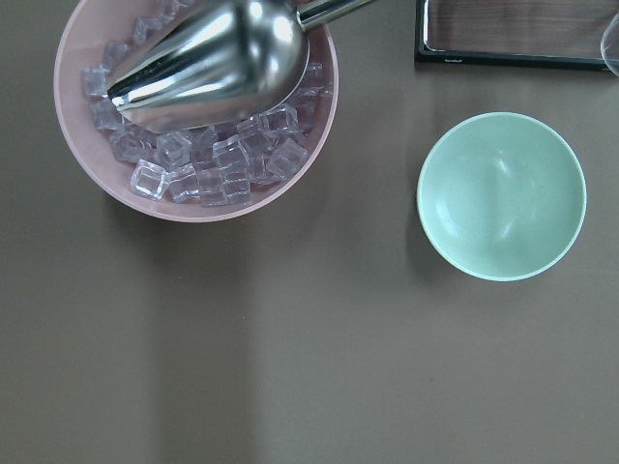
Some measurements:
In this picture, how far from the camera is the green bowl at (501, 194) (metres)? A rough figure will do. The z-distance from the camera to the green bowl at (501, 194) is 0.40 metres.
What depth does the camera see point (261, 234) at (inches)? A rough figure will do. Looking through the camera, point (261, 234) is about 16 inches away.
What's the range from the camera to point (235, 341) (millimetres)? Relative to the camera, point (235, 341) sits at a depth of 401 millimetres.
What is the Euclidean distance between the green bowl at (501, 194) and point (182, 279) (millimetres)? The Euclidean distance from the green bowl at (501, 194) to point (182, 279) measures 294 millimetres.
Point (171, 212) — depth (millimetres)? Relative to the camera, point (171, 212) sits at a depth of 325 millimetres.
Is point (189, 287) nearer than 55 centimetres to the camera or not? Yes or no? yes
